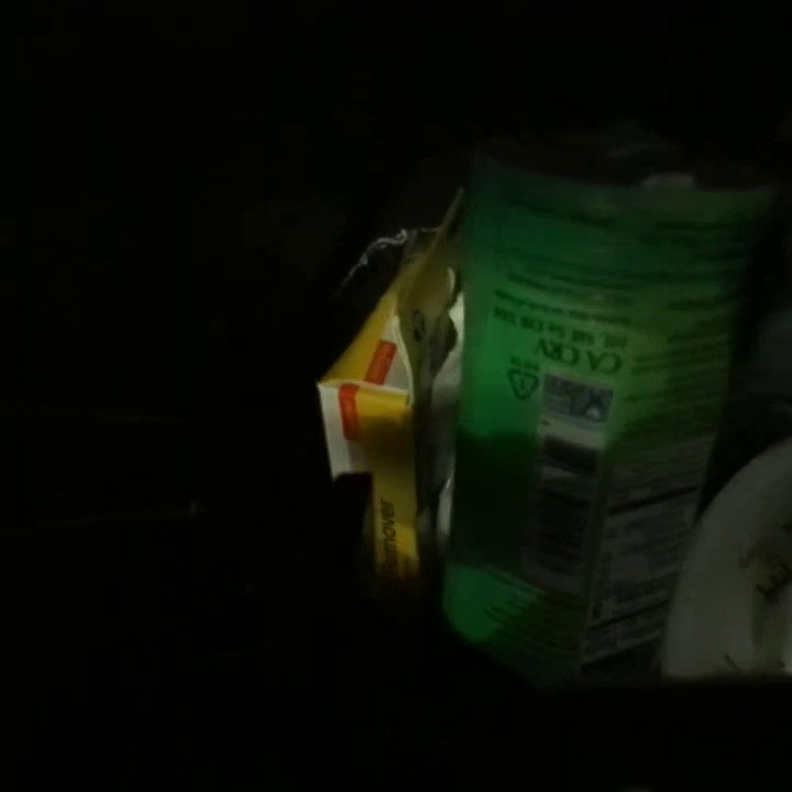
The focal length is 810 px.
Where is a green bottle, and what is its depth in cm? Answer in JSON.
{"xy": [602, 262], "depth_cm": 16.6}
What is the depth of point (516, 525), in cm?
19.1
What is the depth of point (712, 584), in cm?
22.6
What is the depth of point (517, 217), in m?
0.169
